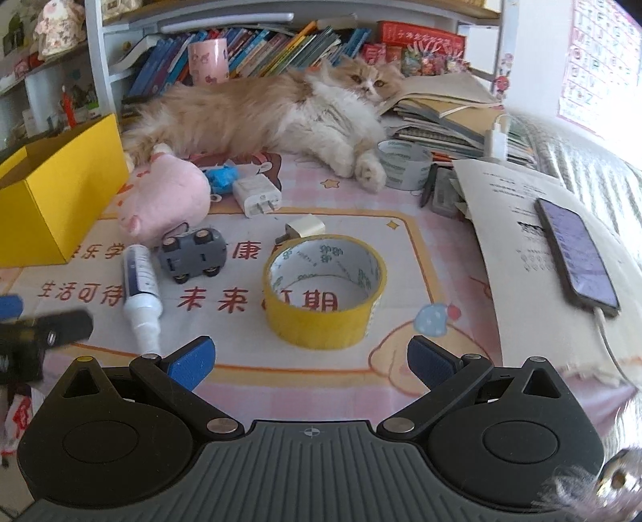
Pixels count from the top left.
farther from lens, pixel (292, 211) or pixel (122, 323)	pixel (292, 211)
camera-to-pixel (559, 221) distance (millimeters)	239
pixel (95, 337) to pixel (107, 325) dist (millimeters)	15
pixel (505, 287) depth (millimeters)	209
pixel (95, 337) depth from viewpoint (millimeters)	205
